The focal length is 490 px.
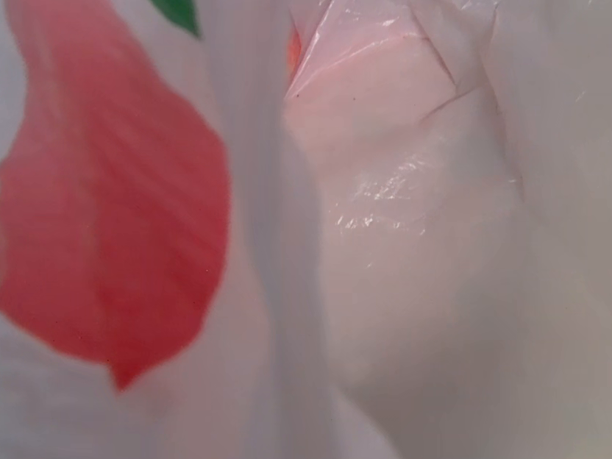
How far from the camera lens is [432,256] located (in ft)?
0.817

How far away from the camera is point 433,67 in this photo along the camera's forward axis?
0.920ft

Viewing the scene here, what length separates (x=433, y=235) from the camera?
0.828 ft

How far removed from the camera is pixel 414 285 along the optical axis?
0.245 m

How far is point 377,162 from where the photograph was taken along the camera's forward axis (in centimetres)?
26.2

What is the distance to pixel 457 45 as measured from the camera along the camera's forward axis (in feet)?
0.910
